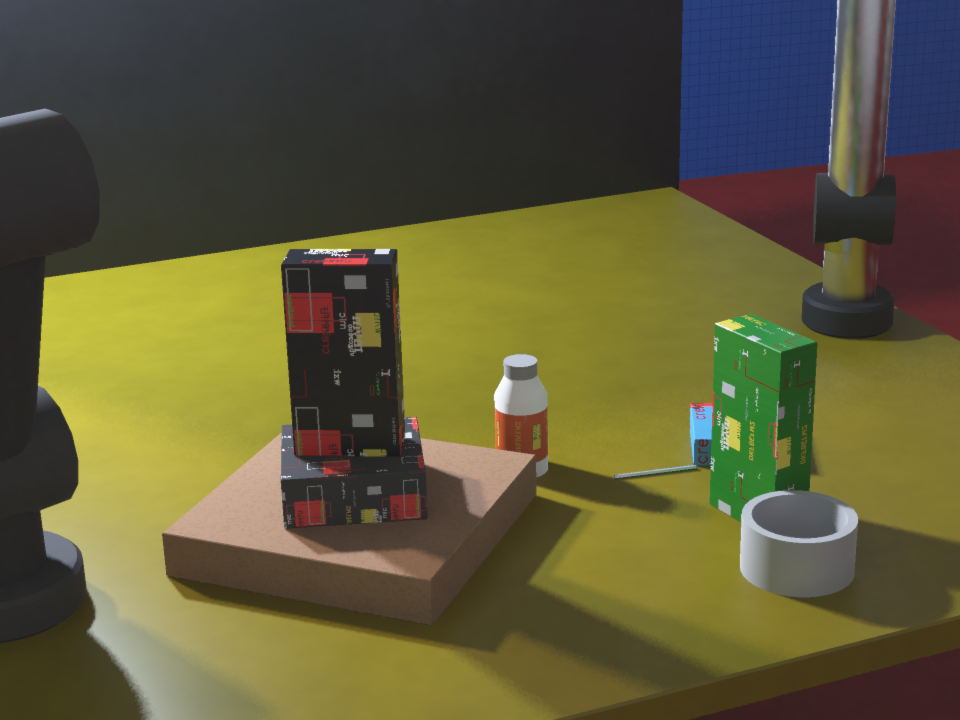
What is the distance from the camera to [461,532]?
1.38 m

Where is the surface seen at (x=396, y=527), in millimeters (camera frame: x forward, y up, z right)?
(1389, -135, -67)

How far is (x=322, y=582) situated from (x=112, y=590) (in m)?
0.18

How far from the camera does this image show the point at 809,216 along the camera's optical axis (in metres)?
4.24

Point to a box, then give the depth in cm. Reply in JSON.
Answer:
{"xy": [356, 554], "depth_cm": 134.9}

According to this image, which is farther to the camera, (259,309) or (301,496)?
(259,309)

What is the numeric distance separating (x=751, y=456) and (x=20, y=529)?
1.941 feet

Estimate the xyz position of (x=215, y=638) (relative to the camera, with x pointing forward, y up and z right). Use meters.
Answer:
(1.314, -0.212, -0.202)

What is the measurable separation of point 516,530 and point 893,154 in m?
3.51

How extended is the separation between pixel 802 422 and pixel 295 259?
0.43m

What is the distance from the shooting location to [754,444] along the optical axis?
142.8cm

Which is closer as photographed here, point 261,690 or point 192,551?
point 261,690

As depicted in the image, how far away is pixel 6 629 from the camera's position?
4.291 ft

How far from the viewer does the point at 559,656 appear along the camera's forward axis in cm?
127.9

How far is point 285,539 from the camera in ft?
4.51

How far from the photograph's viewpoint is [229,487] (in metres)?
1.46

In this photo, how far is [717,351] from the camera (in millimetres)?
1443

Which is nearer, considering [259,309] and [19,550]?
[19,550]
